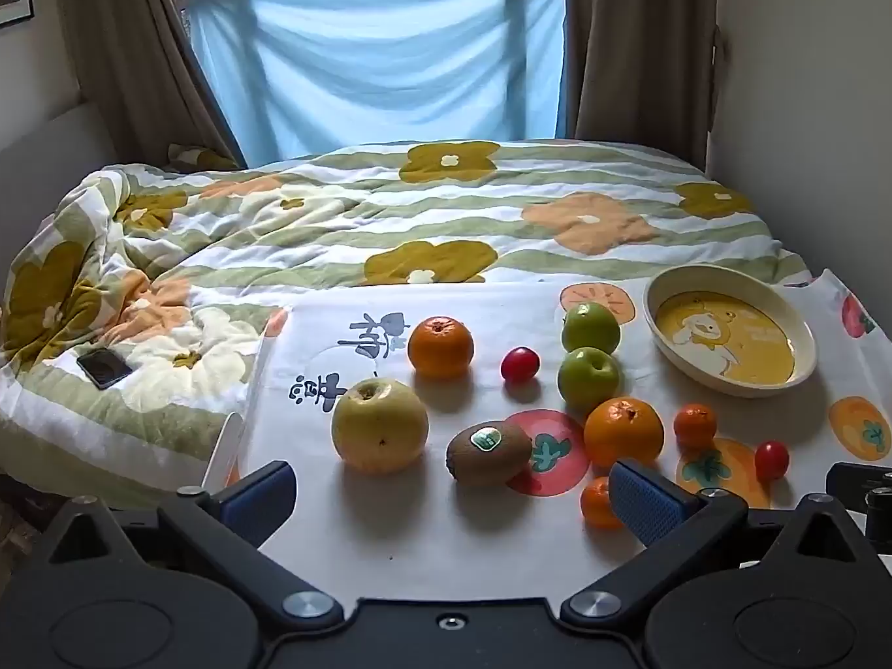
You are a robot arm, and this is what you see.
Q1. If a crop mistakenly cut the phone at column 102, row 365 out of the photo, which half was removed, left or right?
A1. left

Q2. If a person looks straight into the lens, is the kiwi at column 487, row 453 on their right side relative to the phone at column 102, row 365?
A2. no

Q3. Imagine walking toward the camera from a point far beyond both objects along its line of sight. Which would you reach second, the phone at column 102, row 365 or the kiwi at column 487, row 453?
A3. the kiwi

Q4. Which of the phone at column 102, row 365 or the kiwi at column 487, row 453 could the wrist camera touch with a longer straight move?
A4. the phone

